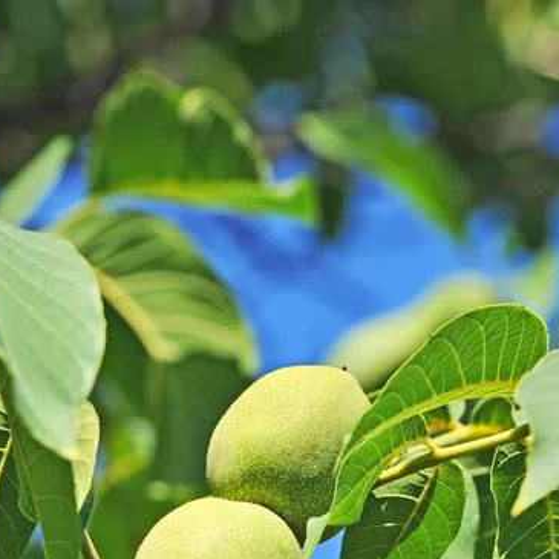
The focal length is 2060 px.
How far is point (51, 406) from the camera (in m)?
0.43
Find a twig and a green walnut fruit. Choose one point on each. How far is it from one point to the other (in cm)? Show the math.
Twig: at (452, 454), depth ≈ 54.5 cm
Green walnut fruit: at (285, 441), depth ≈ 54.2 cm
Offset in the image plane ≈ 4.4 cm
Depth offset = 54.5 - 54.2 = 0.3 cm
Straight-line distance = √(offset in the image plane² + depth offset²) = √(4.4² + 0.3²) = 4.4 cm
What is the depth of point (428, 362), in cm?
51.1
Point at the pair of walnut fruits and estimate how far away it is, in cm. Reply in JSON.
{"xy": [245, 519], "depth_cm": 53.1}
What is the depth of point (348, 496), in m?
0.52
